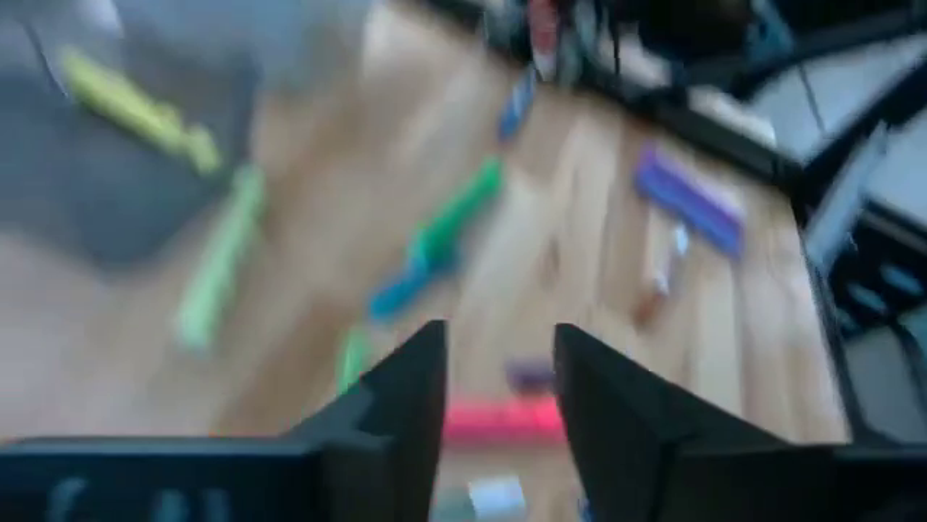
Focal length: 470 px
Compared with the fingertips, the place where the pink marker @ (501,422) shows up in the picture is lower.
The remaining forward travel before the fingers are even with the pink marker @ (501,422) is 120 mm.
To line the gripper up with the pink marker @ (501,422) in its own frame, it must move 116 mm down.
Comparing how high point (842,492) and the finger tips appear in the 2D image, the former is lower.
